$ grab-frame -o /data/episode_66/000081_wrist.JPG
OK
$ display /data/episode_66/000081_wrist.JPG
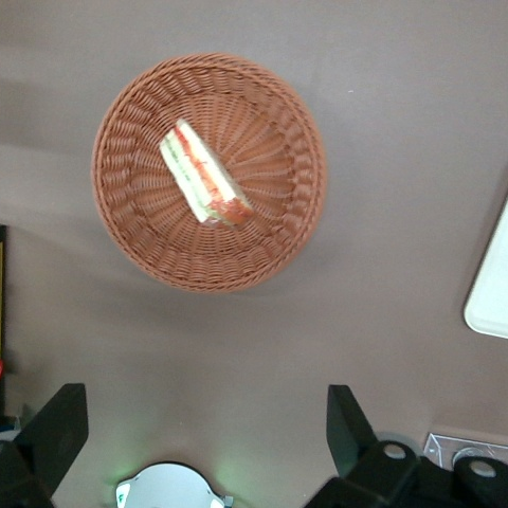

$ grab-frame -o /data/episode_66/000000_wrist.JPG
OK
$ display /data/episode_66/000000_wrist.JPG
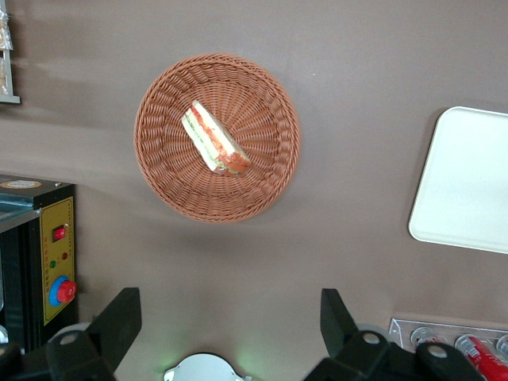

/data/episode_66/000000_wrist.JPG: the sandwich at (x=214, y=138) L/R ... left
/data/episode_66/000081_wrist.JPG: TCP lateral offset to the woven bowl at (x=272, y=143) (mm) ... 55 to the right
